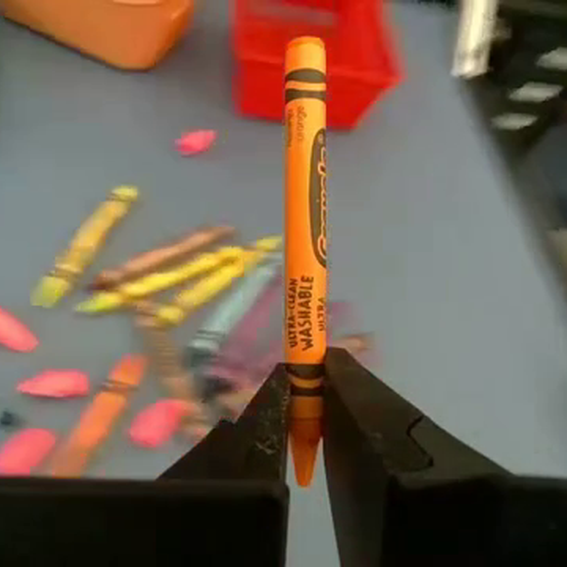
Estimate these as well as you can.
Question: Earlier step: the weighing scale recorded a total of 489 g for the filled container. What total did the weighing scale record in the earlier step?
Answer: The weighing scale recorded a total of 489 g.

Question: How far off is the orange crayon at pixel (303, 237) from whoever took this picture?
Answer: I'd estimate 0.096 m.

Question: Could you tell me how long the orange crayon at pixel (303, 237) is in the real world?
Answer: I'd put the orange crayon at pixel (303, 237) at 0.084 m.

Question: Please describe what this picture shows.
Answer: A dark gripper holds an orange crayon upright above a grey surface scattered with blurred crayons and small pink objects.

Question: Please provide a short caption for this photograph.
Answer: Gripper holding a washable crayon

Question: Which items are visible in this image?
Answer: Crayons, small pink objects, a red container, an orange object and black gripper fingers.

